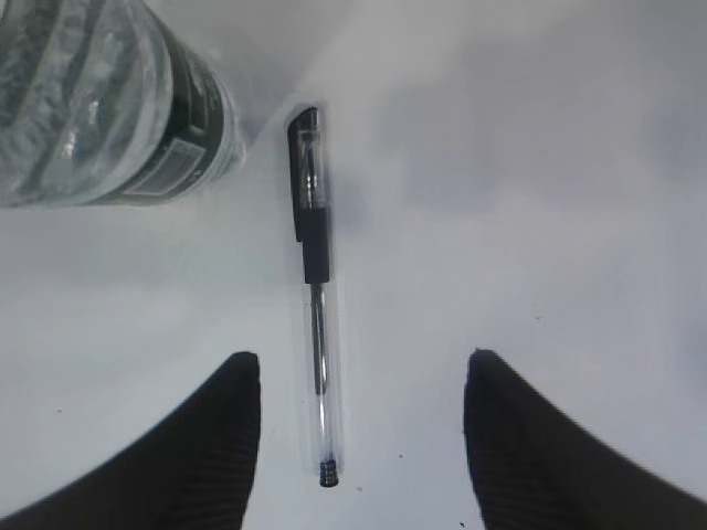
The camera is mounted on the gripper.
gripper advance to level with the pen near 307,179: 10.8 cm.
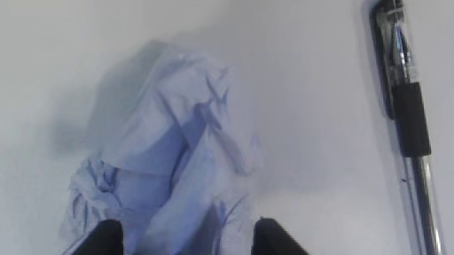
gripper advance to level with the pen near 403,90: 7.4 cm.
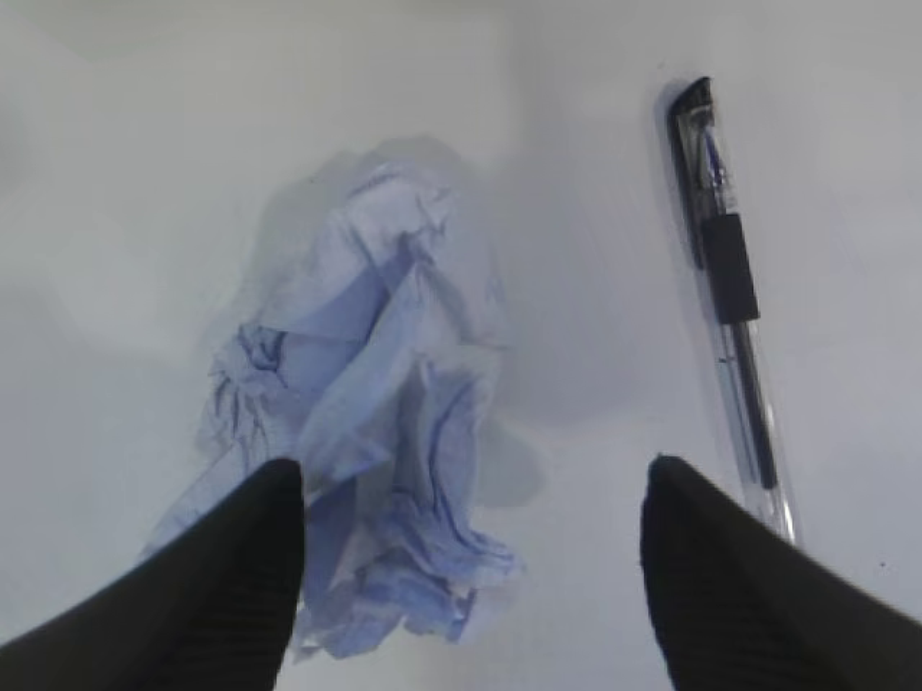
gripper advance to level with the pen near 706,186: 9.8 cm.
